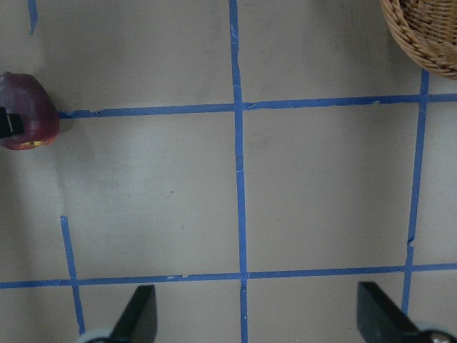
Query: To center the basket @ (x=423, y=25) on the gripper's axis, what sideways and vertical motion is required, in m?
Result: right: 0.215 metres; up: 0.209 metres
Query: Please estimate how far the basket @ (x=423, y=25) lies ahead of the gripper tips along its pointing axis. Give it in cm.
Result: around 24.5 centimetres
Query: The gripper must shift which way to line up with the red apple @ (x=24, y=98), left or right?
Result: left
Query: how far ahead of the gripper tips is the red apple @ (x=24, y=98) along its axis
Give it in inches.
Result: around 8.9 inches
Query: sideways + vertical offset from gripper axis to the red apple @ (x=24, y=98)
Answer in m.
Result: left: 0.245 metres; up: 0.121 metres
